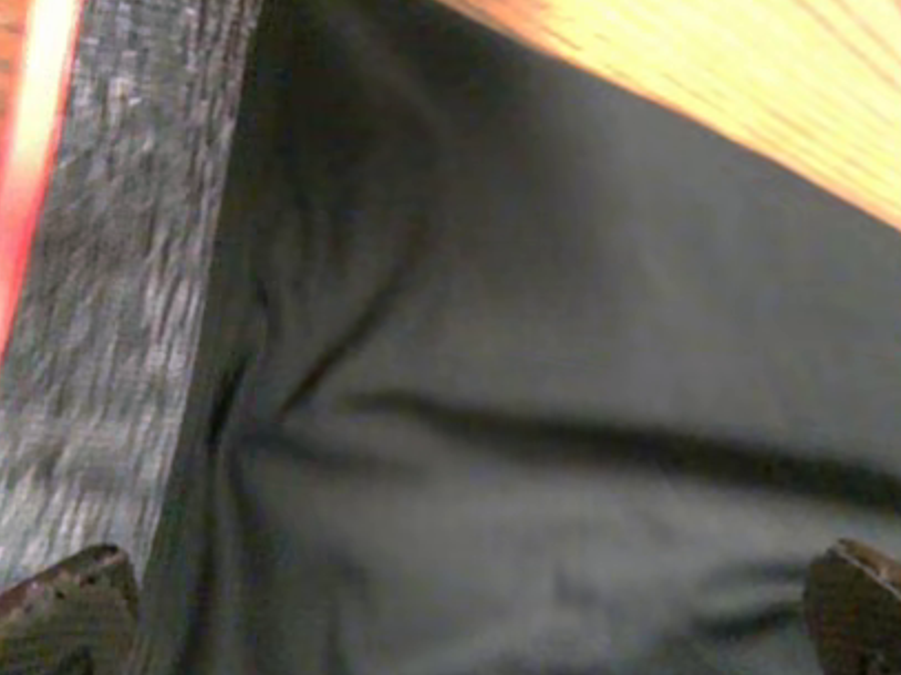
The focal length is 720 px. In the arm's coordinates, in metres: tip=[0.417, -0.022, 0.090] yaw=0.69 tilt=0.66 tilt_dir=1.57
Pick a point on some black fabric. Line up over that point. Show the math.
Black fabric: at (594, 372)
Where the gripper would land: (297, 466)
Error right in the image ≈ 0.091 m
Error up in the image ≈ 0.024 m
Image right, in the arm's axes = (cos(yaw), sin(yaw)) = (cos(0.69), sin(0.69)) = (0.771, 0.637)
Image up, in the arm's axes = (-sin(yaw), cos(yaw)) = (-0.637, 0.771)
Move = error right × image right + error up × image up = 0.091 × (0.771, 0.637) + 0.024 × (-0.637, 0.771) = (0.055, 0.076) m
New position = tip + move = (0.417, -0.022) + (0.055, 0.076) = (0.472, 0.054) m
Length of the move = √(0.055² + 0.076²) = 0.094 m
Already lined up (within 0.02 m)? 0.094 ≥ 0.02, so no
